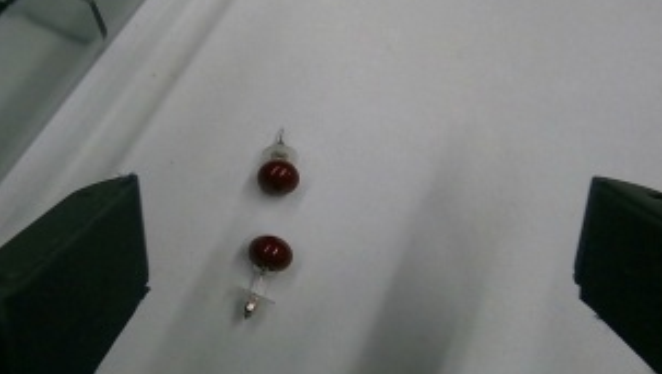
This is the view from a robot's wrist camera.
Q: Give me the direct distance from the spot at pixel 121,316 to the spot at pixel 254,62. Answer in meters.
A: 0.093
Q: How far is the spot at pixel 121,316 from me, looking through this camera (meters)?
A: 0.079
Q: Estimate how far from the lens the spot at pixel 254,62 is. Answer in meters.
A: 0.148
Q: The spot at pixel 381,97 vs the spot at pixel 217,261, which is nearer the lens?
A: spot at pixel 217,261
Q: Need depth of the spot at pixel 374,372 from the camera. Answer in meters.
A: 0.125
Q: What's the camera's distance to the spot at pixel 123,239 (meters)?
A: 0.078
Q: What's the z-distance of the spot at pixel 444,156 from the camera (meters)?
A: 0.148
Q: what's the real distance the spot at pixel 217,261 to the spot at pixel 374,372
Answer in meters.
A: 0.050
